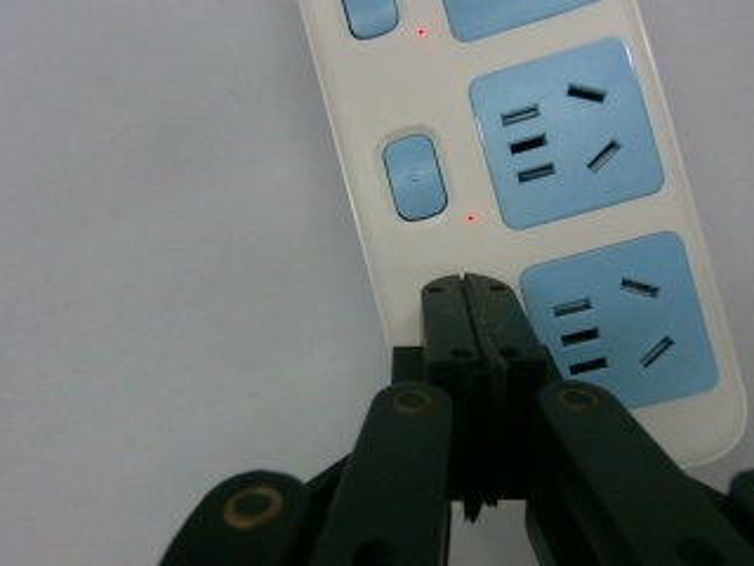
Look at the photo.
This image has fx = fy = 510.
If this photo were printed and then turned round through a half circle, which side would the power strip be on, right or left?
left
Of the left or right border of the picture, which does the power strip sit away from?
left
